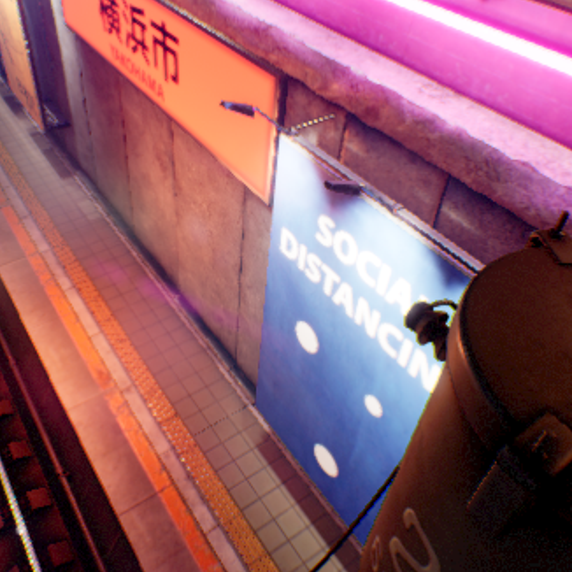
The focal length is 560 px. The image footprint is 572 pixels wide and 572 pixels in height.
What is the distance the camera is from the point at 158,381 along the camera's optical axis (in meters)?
9.72

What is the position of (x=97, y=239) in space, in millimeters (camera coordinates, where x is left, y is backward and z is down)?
(4222, -12115, -1065)

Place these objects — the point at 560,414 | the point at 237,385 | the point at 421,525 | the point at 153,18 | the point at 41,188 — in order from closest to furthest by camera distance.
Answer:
1. the point at 560,414
2. the point at 421,525
3. the point at 153,18
4. the point at 237,385
5. the point at 41,188

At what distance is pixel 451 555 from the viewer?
169cm

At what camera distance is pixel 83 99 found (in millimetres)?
11392

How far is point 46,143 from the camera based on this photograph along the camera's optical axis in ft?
48.1

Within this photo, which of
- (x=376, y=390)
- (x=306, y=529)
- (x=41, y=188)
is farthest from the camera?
(x=41, y=188)

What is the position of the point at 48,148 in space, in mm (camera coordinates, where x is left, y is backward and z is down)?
(6490, -14493, -3772)

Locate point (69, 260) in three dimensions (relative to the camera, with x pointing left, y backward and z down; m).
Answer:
(4.63, -11.56, -0.57)

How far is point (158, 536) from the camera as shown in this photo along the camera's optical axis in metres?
8.01

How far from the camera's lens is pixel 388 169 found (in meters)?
4.99

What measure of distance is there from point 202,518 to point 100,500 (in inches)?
72.6

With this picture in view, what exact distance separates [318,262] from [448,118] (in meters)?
1.79

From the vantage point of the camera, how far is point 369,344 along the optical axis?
5.17 meters

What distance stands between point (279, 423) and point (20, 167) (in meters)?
10.4

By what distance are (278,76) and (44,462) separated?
8085 mm

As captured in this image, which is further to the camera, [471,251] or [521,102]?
[471,251]

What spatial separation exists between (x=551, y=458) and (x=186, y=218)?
849 centimetres

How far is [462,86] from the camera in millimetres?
4484

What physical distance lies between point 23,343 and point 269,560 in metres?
6.34

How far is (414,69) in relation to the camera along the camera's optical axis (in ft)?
15.7

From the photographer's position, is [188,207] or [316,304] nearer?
[316,304]

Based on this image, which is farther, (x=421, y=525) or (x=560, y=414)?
(x=421, y=525)
